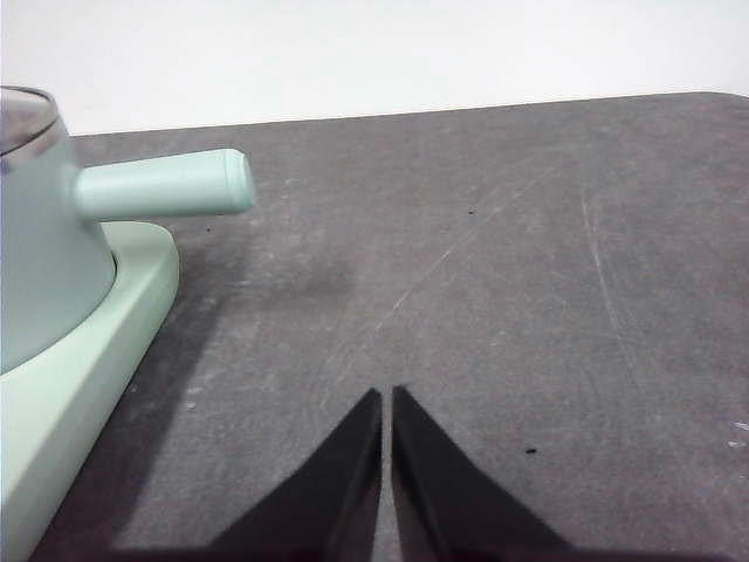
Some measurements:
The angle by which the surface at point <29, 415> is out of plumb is 89°.
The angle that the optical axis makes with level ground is 34°.
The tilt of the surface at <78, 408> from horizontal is 84°.
